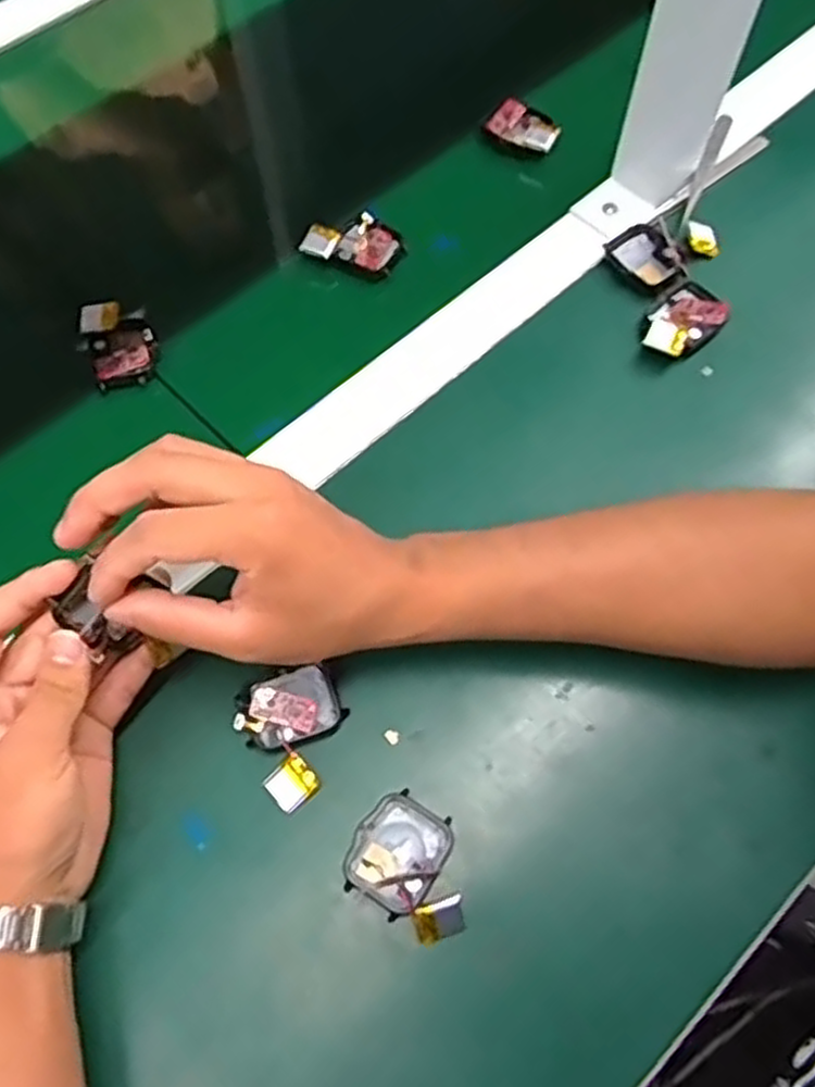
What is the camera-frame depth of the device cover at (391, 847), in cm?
36.0
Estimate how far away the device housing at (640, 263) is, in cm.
50.3
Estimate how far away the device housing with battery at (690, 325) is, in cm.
48.2
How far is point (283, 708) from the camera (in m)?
0.376
